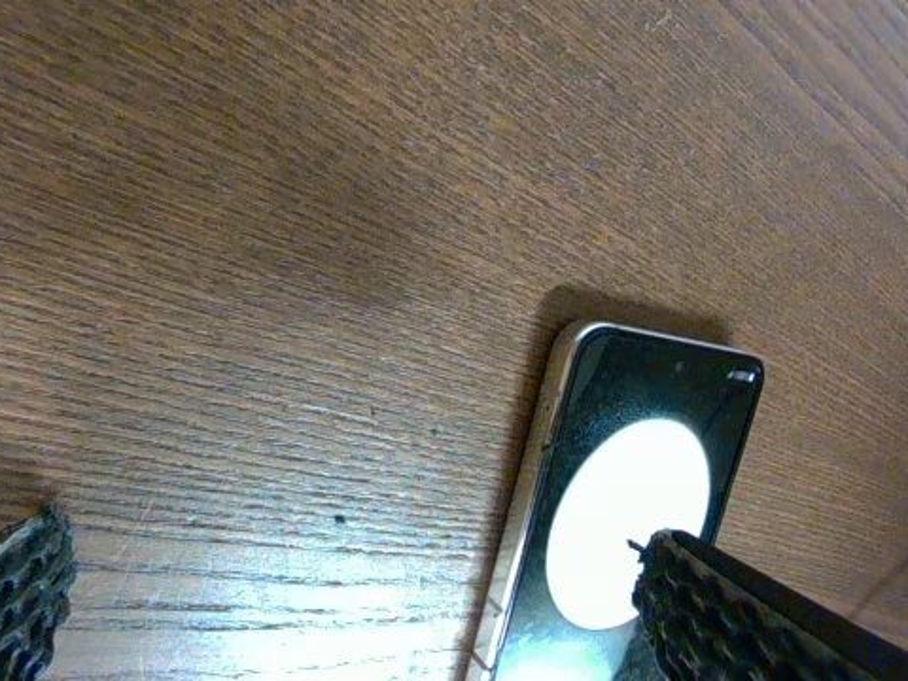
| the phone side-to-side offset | 2.7 in to the right |
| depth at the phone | 5.8 in |
